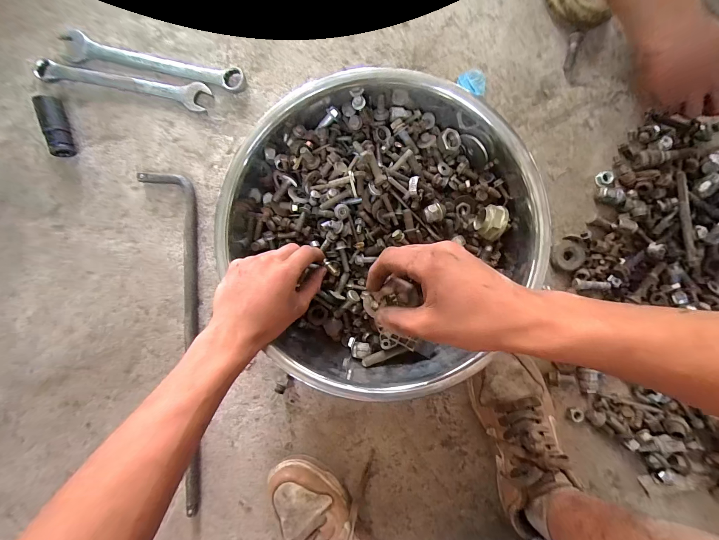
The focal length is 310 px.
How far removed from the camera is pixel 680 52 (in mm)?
335

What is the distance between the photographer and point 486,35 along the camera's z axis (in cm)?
46.0

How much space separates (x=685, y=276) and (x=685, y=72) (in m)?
0.266

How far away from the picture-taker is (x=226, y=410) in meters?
0.460

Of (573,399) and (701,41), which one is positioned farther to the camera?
(573,399)

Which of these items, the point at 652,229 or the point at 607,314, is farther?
the point at 652,229

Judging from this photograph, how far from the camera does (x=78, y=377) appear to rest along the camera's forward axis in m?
0.434

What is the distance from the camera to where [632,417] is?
42.7cm

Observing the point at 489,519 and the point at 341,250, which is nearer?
the point at 341,250

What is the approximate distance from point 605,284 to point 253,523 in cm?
60.9

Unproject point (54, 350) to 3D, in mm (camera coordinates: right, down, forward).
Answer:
(-428, 113, 432)

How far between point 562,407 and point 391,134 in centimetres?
45.6

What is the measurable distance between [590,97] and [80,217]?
2.497 ft

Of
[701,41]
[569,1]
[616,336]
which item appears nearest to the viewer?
[616,336]

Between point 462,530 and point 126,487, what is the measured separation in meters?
0.454

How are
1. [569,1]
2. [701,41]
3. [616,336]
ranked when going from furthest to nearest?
1. [569,1]
2. [701,41]
3. [616,336]

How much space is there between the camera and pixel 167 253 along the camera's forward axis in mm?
451

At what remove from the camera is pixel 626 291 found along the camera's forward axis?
17.37 inches

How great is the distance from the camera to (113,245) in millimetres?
440

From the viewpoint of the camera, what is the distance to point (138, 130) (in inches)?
17.56

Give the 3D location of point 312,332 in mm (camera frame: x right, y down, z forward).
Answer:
(-64, 85, 419)

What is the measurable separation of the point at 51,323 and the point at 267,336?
36.6 cm

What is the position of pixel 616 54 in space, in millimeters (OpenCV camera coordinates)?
(380, -319, 455)
